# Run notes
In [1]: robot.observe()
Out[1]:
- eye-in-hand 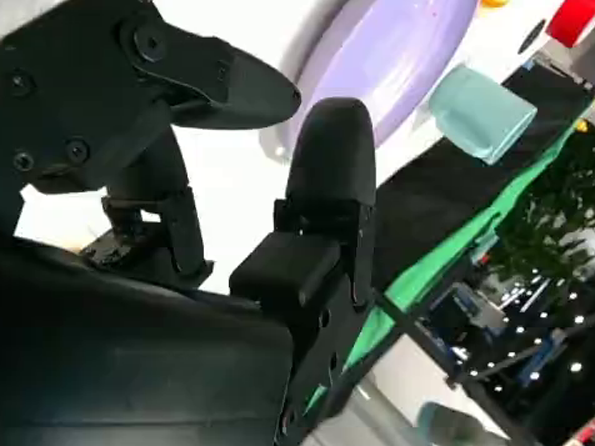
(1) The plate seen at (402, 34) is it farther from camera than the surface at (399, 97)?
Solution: No.
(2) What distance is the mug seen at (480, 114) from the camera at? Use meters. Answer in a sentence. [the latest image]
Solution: The mug seen at (480, 114) appears at a camera distance of 0.512 meters.
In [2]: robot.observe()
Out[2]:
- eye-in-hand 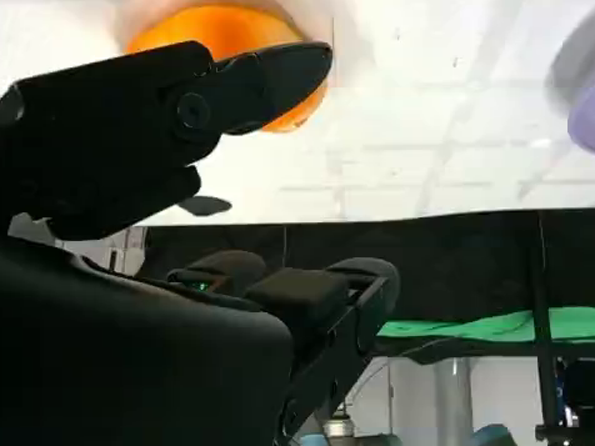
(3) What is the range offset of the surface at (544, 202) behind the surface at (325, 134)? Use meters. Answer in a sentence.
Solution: Along the optical axis, the surface at (544, 202) is offset behind the surface at (325, 134) by 0.143 meters.
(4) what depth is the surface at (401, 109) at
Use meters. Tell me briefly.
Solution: The surface at (401, 109) is at a depth of 0.315 meters.
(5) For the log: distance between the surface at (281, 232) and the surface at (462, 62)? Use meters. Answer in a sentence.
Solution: The direct distance between the surface at (281, 232) and the surface at (462, 62) works out to 0.635 meters.
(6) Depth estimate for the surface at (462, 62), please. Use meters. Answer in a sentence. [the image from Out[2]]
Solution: The surface at (462, 62) has a depth from the camera of 0.265 meters.
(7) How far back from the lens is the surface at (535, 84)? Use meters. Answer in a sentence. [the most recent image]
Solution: Judging by eye, the surface at (535, 84) is 0.284 meters from the camera.
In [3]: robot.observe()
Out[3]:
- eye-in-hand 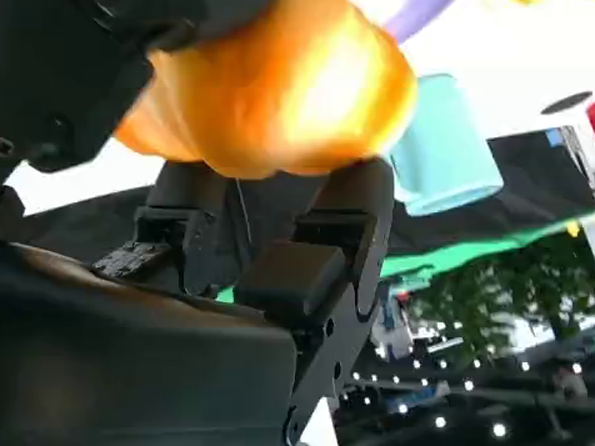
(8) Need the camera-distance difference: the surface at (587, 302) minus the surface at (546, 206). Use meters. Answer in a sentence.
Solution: The depth of the surface at (587, 302) exceeds that of the surface at (546, 206) by 3.171 meters.
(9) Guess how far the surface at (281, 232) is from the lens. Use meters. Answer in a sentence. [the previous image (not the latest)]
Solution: The surface at (281, 232) lies at roughly 0.879 meters from the camera.
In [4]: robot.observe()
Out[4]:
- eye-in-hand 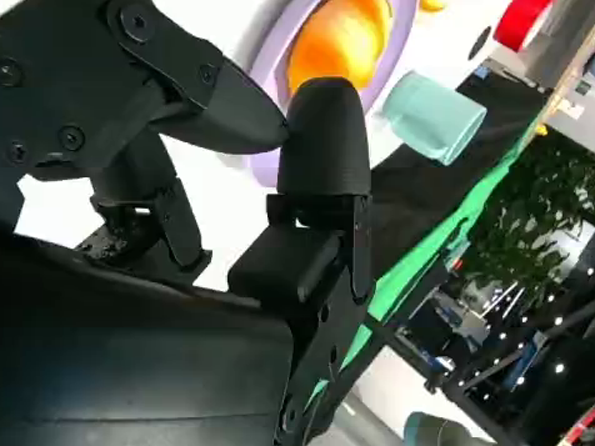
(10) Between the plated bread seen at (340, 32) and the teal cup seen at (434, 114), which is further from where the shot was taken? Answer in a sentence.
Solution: Of the two, the teal cup seen at (434, 114) and the plated bread seen at (340, 32), the farther is the teal cup.
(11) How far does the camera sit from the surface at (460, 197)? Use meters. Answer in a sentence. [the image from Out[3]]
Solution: The range from the camera to the surface at (460, 197) is 0.379 meters.
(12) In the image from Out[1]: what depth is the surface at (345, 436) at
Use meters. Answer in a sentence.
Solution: Seen from the camera, the surface at (345, 436) lies at a depth of 1.740 meters.
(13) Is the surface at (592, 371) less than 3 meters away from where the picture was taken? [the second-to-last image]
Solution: No.
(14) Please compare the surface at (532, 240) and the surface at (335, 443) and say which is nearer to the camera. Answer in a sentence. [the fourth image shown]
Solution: Between the surface at (532, 240) and the surface at (335, 443), the lens is nearest to the surface at (335, 443).
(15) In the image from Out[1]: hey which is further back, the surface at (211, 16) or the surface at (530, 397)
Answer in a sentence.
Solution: Between the surface at (211, 16) and the surface at (530, 397), the more distant from the lens is the surface at (530, 397).
